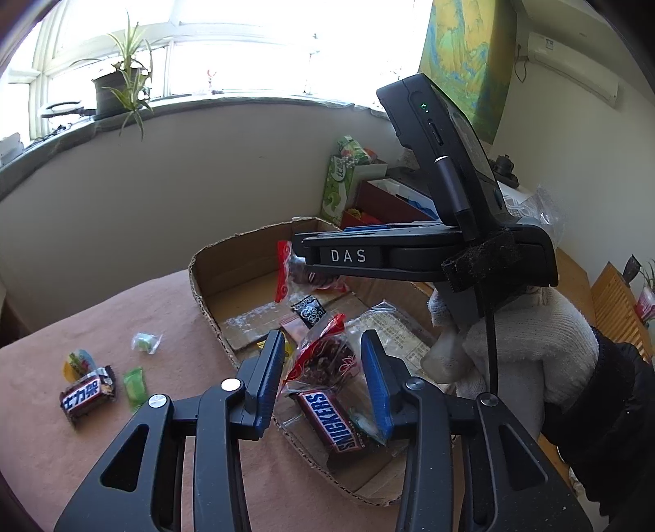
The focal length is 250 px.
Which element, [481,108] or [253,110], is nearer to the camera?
[253,110]

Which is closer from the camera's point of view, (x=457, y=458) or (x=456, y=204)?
(x=456, y=204)

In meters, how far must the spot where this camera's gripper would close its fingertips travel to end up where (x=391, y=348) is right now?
0.09

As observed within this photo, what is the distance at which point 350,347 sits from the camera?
0.19 metres

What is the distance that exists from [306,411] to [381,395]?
0.379ft

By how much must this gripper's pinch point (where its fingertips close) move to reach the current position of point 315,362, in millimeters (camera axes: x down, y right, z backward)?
(32, -5, -48)

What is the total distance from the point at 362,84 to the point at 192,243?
1688 millimetres

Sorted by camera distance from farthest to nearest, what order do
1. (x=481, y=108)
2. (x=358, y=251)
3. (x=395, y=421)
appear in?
(x=481, y=108)
(x=358, y=251)
(x=395, y=421)

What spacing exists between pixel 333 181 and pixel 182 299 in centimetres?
72.7

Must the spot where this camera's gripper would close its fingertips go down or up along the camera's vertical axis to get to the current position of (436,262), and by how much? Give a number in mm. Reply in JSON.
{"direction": "up", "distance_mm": 39}

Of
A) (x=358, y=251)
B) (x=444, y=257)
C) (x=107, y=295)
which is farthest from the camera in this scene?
(x=107, y=295)

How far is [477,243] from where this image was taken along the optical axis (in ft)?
0.26

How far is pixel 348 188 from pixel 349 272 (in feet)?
2.49

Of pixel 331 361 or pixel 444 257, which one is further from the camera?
pixel 331 361

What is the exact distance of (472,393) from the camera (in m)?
0.12

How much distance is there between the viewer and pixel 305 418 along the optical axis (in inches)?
7.05

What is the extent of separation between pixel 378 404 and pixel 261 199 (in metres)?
0.77

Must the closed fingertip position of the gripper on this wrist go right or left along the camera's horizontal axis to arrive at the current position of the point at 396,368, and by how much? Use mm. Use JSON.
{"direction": "right", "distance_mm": 28}

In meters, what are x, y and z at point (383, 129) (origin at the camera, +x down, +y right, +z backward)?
(-0.574, 0.243, -0.879)

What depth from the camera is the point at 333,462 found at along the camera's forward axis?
14.5 cm

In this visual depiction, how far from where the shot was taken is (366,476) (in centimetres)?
14.4

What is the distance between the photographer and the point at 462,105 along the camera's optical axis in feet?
3.44

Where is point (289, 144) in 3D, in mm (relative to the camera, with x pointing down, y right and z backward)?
(-391, -104, -699)

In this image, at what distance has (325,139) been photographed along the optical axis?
76.5 centimetres

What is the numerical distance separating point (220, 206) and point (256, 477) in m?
0.69

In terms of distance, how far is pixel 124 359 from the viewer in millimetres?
184

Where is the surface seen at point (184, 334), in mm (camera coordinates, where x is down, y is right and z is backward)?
(63, -141, -223)
